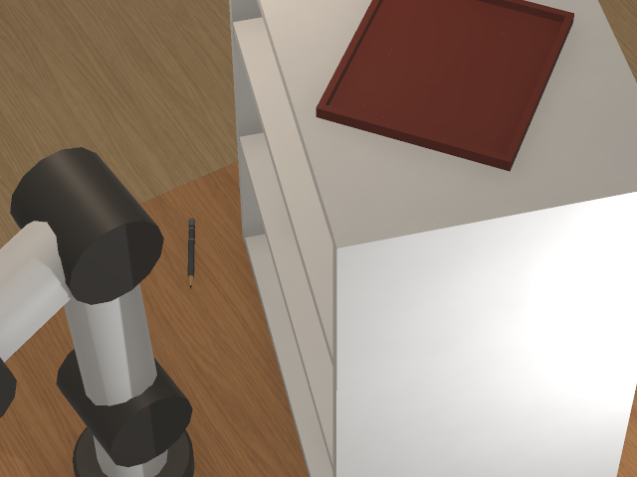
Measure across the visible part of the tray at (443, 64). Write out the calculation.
Physical size ≈ 18.8 cm
Opposite edges: (352, 39), (542, 92)
Apparent size = √((542 - 352)² + (92 - 39)²) = 197 px
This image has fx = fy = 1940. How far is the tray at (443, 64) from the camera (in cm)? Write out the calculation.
Distance = focal length × physical size / apparent size = 1940 × 18.8 / 197 = 185.1 cm
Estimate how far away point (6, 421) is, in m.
2.272
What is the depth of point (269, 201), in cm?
221.5
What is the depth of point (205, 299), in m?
2.382
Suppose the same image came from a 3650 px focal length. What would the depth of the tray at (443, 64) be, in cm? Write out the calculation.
Distance = focal length × physical size / apparent size = 3650 × 18.8 / 197 = 348.3 cm
